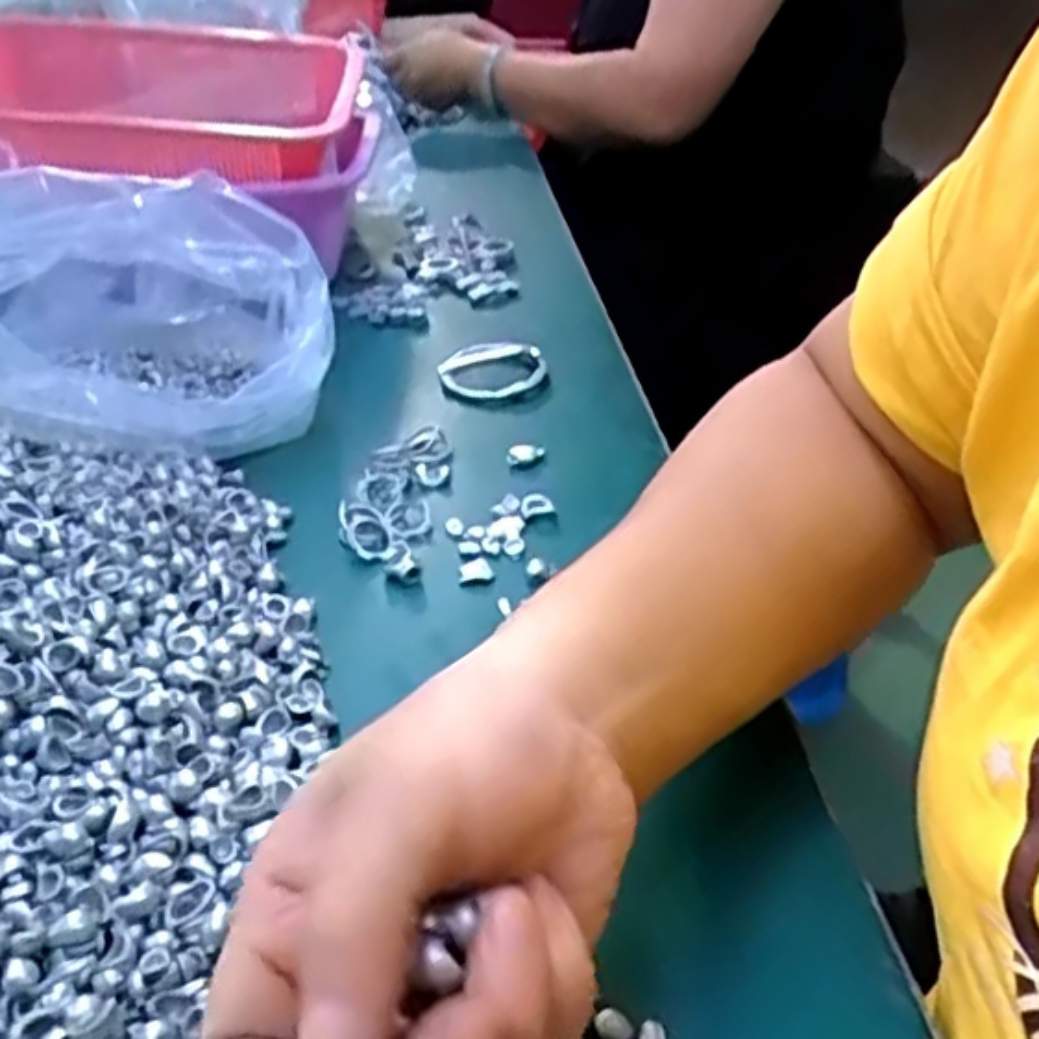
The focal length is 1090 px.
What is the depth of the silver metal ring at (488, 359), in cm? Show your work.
Endpoints: (438, 378), (547, 366)
Physical size ≈ 6.1 cm
Size in pixels = sqrt((547 - 438)^2 + (378 - 366)^2) = 110 px
Distance = focal length * physical size / size in pixels = 1090 * 6.1 / 110 = 60.4 cm
